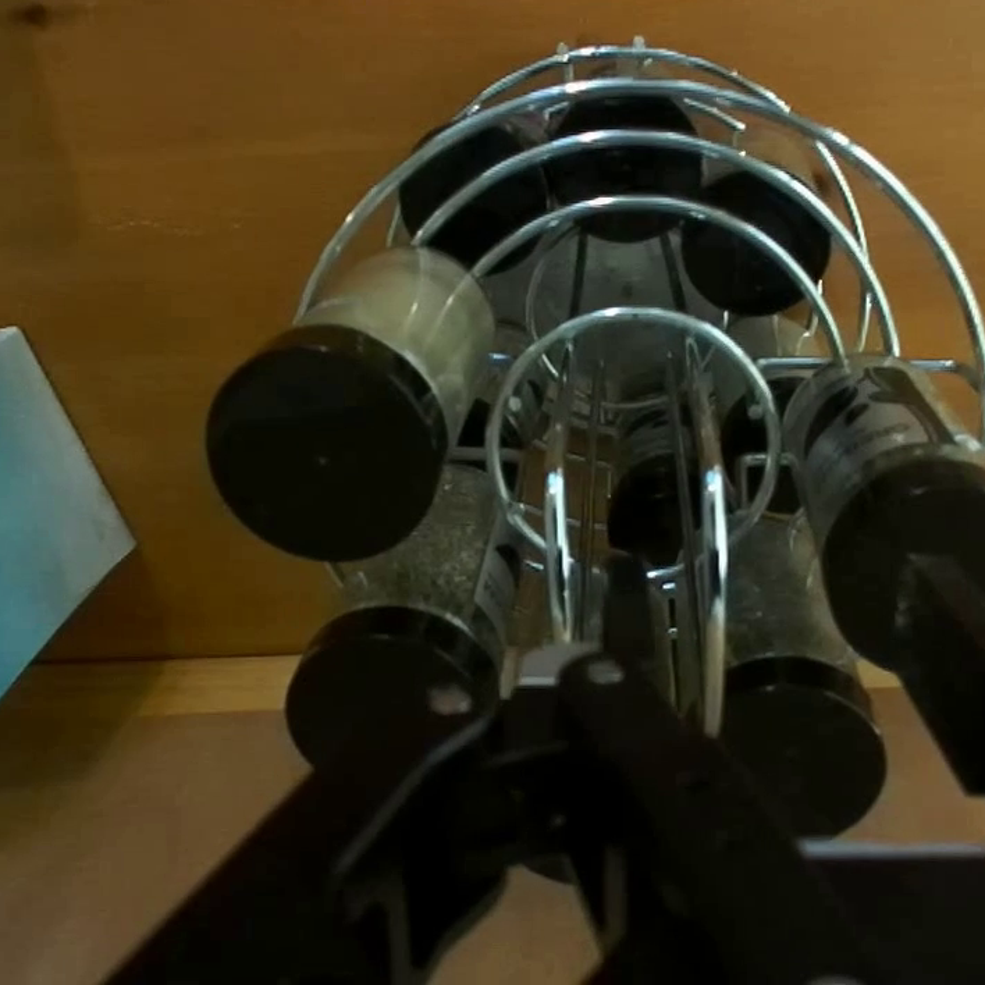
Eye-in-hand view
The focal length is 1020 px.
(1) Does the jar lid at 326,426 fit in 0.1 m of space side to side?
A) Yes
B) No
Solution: A
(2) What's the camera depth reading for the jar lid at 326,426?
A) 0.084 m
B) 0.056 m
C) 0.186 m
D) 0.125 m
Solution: C
